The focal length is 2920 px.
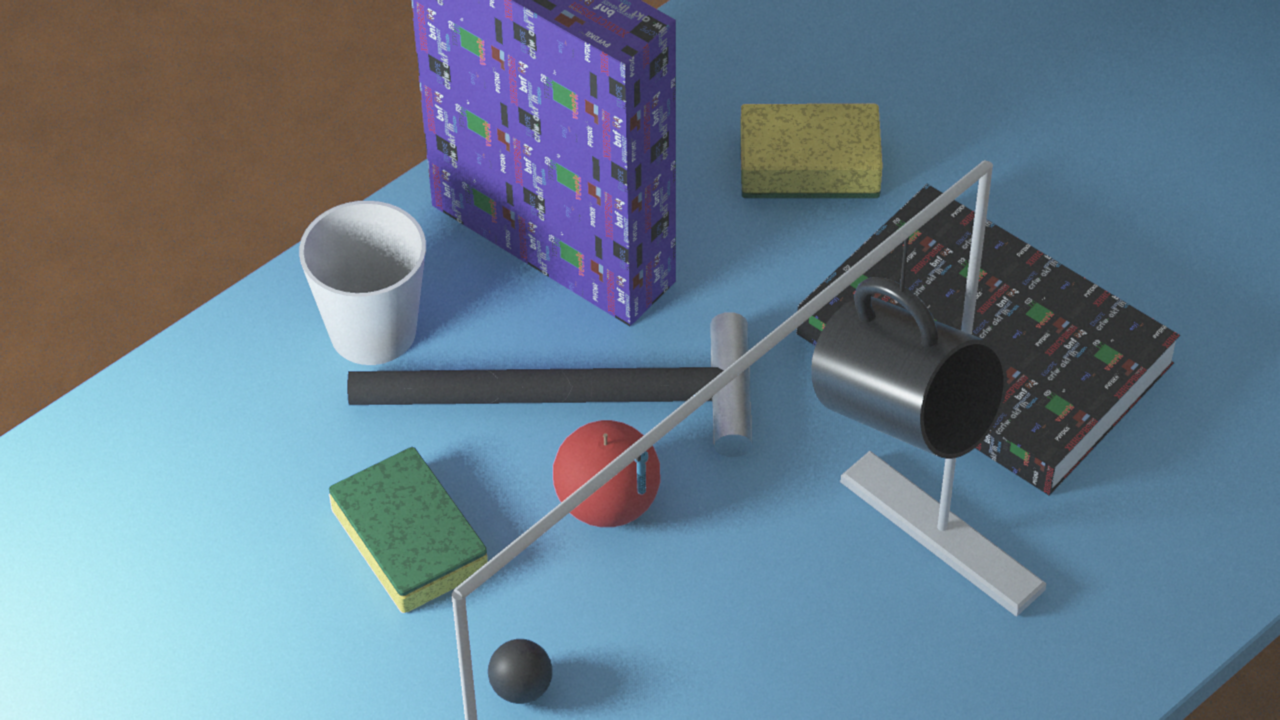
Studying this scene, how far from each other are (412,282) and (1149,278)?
1.788ft

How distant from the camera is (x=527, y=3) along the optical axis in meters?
1.954

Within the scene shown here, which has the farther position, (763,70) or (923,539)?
(763,70)

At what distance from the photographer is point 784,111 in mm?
2215

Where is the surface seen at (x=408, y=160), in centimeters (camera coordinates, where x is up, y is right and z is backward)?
(21.0, -24.3, -307.4)

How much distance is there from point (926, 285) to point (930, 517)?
0.629 feet

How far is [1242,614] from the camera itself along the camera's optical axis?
6.461 feet

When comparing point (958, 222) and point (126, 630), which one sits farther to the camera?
point (958, 222)

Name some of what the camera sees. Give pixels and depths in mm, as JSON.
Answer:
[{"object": "mug", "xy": [898, 368], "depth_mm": 1738}, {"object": "ball", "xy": [520, 671], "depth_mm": 1900}]

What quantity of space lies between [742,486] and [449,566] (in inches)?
8.59

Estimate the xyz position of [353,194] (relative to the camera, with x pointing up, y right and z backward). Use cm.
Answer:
(17.2, -29.8, -304.5)

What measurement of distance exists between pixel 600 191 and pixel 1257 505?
19.87 inches

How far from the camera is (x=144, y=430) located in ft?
6.809

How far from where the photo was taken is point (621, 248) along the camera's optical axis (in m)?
2.066

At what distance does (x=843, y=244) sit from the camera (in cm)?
217.7

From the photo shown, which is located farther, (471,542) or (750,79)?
(750,79)

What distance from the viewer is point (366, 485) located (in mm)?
2010

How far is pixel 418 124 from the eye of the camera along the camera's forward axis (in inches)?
122.28
